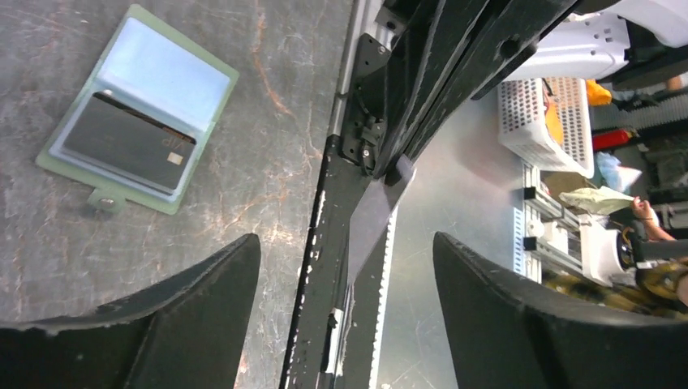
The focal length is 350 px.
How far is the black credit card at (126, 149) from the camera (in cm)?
31.2
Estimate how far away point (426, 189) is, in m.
0.55
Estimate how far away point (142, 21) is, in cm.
32.0
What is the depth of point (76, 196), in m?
0.27
